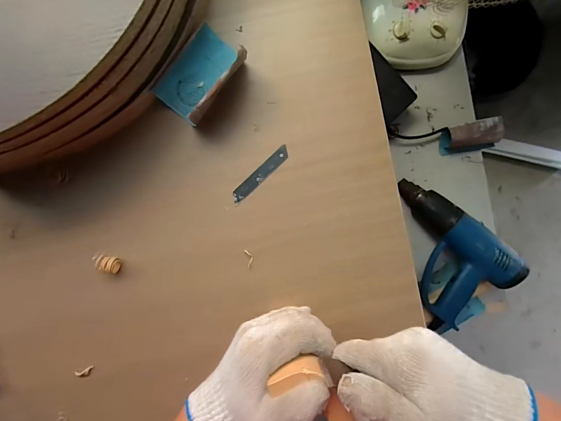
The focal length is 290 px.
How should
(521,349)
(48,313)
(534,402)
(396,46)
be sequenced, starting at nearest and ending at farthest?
(534,402) → (48,313) → (396,46) → (521,349)

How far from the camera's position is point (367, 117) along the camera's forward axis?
407 millimetres

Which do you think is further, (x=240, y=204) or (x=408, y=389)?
(x=240, y=204)

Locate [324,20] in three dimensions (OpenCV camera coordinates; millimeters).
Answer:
(61, -260, 407)

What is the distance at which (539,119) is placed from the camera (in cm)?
129.0

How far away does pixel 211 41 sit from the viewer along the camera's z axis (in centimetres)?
39.1

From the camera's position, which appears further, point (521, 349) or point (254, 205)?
point (521, 349)

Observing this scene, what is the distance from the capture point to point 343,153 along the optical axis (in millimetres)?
410

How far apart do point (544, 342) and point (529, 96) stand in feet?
3.332

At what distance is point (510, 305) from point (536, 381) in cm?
28.9

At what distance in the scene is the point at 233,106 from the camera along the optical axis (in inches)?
15.83

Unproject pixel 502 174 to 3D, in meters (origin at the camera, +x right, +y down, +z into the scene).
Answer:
(0.923, -0.150, 1.234)

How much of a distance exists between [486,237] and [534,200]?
99.4cm

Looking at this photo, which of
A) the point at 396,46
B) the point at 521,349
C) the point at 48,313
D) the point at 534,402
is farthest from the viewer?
the point at 521,349

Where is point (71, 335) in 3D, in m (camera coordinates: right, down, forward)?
(-0.289, 0.173, 0.404)

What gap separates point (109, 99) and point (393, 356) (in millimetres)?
386

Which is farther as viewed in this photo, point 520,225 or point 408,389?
point 520,225

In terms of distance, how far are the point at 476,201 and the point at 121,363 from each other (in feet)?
2.335

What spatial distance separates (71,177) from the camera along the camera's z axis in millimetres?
390

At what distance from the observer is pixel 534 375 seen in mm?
1163

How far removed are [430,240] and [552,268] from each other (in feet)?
3.515

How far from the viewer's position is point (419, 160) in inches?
24.34

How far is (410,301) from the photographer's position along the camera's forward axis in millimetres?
413
